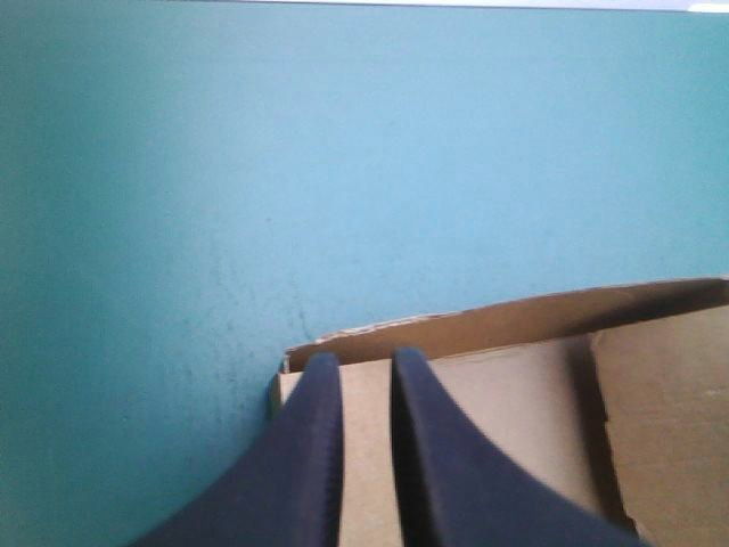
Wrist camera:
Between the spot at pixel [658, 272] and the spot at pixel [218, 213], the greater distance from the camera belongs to the spot at pixel [658, 272].
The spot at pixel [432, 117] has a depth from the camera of 45.9 cm.
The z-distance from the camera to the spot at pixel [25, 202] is 37.1 cm.
